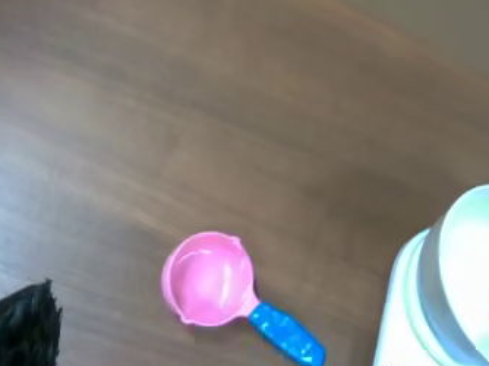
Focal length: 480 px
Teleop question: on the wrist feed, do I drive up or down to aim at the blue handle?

Down

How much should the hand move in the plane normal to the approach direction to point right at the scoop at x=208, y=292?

Left 6.9 centimeters / down 21.7 centimeters

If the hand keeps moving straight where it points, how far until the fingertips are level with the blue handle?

21.7 centimeters

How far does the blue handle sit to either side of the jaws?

Left 0.7 centimeters

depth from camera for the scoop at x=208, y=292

40.4 centimeters

